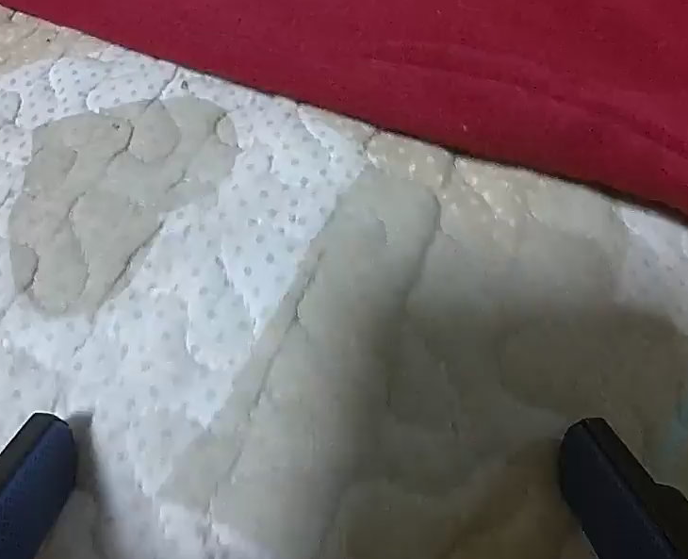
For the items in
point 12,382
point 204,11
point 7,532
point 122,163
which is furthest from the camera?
point 204,11

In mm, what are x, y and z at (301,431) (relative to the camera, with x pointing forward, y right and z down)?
(95, -7, 25)

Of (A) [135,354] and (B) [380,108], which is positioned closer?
(A) [135,354]

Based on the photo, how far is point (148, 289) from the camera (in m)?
0.11

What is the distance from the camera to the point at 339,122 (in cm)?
13.5

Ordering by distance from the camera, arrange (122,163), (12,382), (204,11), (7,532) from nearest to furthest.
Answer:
(7,532)
(12,382)
(122,163)
(204,11)

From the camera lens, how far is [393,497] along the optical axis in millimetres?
90

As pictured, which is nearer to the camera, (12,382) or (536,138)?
(12,382)

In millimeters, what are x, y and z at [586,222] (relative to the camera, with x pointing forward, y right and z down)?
(123, 55, -13)

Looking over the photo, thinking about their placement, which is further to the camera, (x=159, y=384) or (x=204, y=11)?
(x=204, y=11)

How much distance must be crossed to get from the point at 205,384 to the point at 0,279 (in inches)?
2.07

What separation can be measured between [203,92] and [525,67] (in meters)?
0.08

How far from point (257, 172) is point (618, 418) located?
0.09 meters

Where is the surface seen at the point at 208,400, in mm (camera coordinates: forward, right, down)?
(97, -23, 21)

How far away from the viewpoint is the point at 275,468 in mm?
91

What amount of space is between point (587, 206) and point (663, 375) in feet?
0.14

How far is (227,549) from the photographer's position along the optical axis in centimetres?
8.3

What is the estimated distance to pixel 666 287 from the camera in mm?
114

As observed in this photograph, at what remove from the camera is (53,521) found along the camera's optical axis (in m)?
0.08

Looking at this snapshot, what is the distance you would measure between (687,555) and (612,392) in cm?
4.2

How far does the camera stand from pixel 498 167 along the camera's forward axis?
130 mm

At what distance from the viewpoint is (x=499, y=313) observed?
0.11m

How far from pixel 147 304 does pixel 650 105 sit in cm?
12.5
